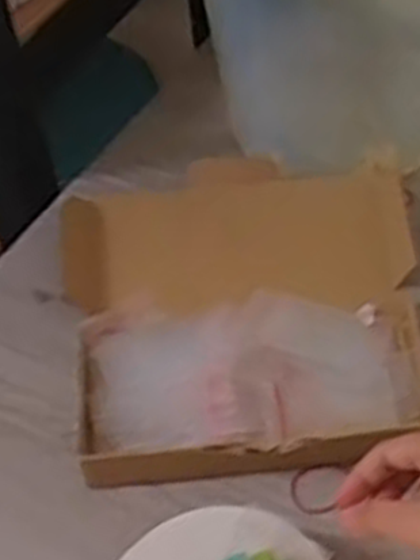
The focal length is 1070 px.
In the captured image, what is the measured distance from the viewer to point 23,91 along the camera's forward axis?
0.791 meters

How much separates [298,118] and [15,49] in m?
0.198

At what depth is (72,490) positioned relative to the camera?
2.033ft

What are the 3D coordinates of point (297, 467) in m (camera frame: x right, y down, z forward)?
(0.049, 0.105, 0.597)

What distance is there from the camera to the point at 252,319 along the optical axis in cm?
66.7

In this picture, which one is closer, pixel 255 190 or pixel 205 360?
pixel 205 360

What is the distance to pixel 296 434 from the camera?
2.039ft

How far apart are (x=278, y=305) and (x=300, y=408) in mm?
74

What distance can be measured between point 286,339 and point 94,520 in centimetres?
15.9

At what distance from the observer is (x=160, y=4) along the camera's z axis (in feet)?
3.541

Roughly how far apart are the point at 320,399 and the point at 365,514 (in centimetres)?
17.0

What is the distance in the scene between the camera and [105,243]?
2.450ft

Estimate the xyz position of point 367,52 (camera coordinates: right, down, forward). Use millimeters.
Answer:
(115, -163, 794)

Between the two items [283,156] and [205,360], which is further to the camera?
[283,156]

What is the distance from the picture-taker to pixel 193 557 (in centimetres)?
53.1

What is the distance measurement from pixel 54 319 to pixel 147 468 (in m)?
0.149

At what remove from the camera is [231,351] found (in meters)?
0.653

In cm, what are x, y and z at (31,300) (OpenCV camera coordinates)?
(-11.5, 1.5, 72.1)

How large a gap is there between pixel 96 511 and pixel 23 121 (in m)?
0.319

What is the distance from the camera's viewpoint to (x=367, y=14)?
792 millimetres
